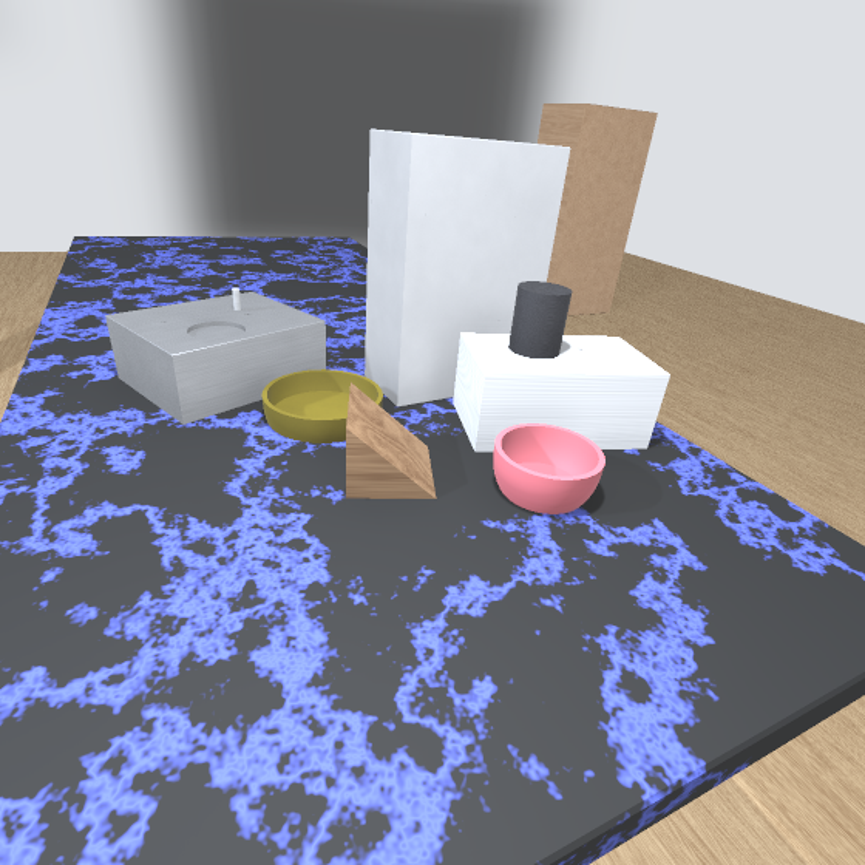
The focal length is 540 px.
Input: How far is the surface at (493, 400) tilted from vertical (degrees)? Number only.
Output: 0
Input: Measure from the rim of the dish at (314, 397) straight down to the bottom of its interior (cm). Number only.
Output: 2.0
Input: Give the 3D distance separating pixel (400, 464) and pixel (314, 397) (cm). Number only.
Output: 16.9
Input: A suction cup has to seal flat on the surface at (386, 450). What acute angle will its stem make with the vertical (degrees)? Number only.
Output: 41
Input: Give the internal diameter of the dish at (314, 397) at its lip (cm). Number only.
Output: 9.9
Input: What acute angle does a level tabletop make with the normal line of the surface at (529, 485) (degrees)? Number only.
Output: 5
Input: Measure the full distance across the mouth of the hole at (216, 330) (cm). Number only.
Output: 5.0
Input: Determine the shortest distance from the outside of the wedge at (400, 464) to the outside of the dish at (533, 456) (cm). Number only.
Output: 4.7
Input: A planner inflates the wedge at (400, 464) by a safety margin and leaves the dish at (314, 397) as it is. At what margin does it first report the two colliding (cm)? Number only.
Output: 0.5
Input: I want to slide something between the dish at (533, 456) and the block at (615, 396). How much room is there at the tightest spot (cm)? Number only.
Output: 1.5
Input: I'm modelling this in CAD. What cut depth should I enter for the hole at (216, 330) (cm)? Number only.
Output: 0.4
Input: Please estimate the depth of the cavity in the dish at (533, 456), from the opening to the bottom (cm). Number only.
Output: 3.1
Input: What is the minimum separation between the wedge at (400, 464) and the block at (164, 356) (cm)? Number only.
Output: 11.9
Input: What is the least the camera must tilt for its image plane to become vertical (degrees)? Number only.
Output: 29
